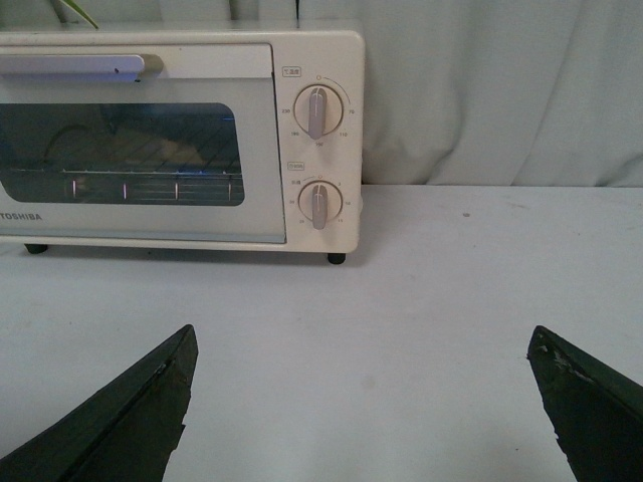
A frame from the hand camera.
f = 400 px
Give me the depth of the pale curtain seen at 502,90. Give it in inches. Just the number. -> 18
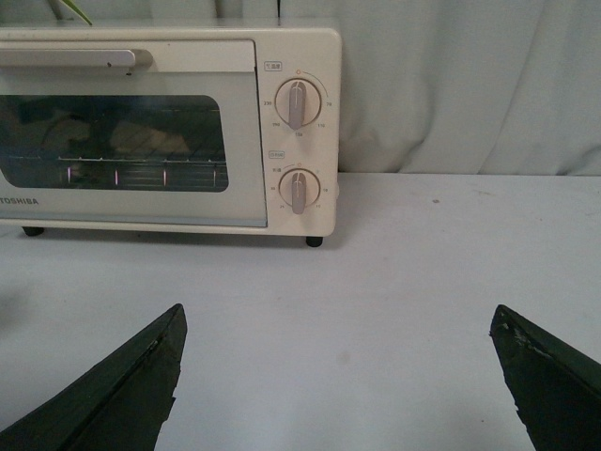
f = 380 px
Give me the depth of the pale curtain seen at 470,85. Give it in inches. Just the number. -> 18
